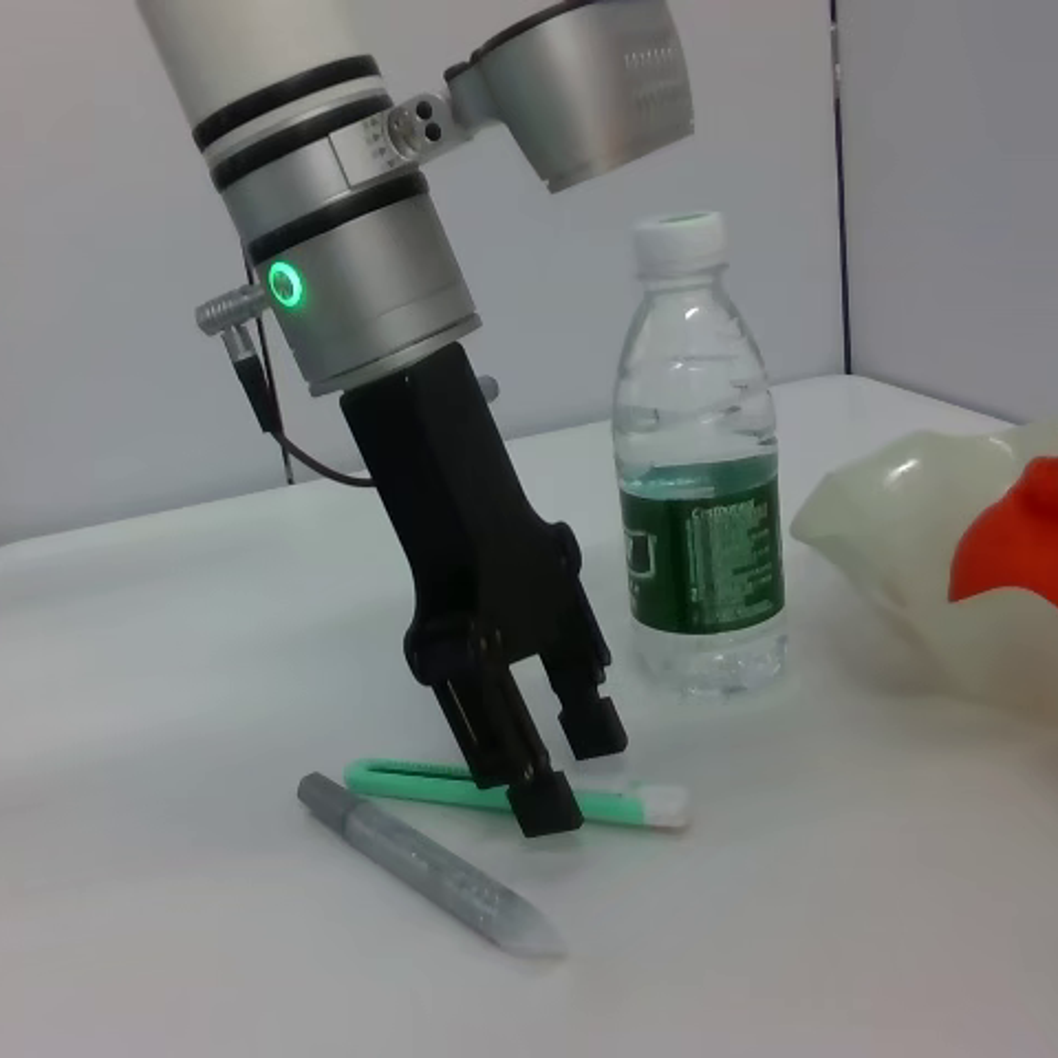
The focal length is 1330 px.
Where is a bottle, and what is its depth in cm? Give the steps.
Position in the image: (695, 413)
Endpoints: (678, 218), (714, 692)
Apparent size = √((714 − 678)² + (692 − 218)²) = 475 px
Actual size ≈ 17.6 cm
Distance = focal length × actual size ÷ apparent size = 1330 × 17.6 ÷ 475 = 49.3 cm
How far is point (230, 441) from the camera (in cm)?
85.9
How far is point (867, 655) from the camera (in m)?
0.529
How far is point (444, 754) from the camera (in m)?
0.497
